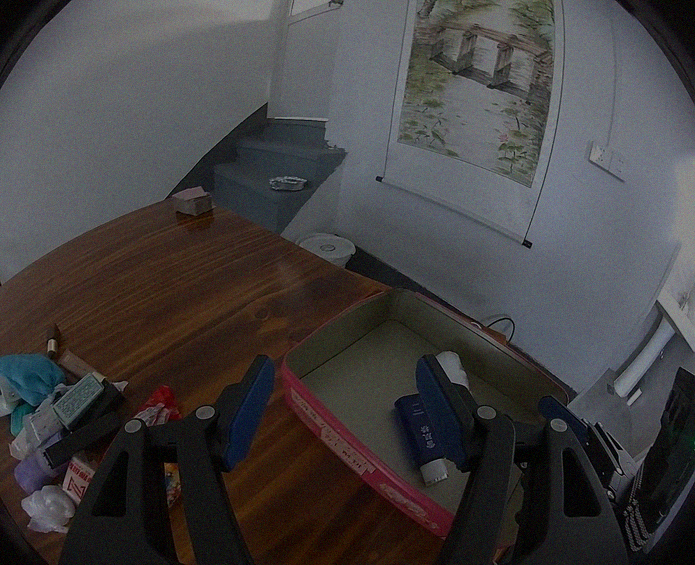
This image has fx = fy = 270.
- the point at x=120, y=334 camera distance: 25.8 centimeters
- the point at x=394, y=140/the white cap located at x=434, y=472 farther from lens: the point at x=394, y=140
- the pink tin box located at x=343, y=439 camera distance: 17.0 centimeters
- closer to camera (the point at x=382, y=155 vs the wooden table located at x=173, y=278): the wooden table located at x=173, y=278
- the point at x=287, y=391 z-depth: 21.7 centimeters
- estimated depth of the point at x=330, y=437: 18.8 centimeters
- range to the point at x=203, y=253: 42.6 centimeters
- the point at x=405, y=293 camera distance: 30.9 centimeters
